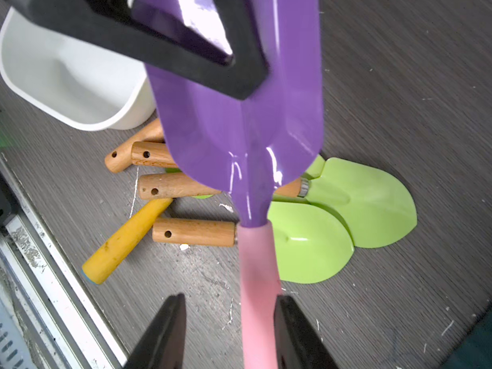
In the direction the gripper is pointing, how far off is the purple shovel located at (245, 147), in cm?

About 4.7 centimeters.

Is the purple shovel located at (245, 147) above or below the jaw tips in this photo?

Above.

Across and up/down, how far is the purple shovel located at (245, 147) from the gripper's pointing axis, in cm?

0.3 centimeters right / 3.7 centimeters up.

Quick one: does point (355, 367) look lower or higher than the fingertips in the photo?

Lower.

